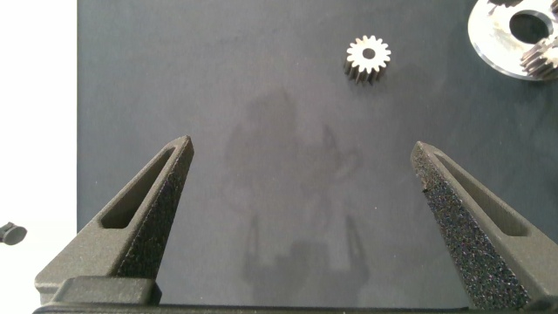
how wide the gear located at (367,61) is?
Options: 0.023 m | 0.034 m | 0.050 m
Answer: 0.050 m
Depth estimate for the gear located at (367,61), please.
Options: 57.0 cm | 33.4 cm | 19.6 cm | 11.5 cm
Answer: 33.4 cm
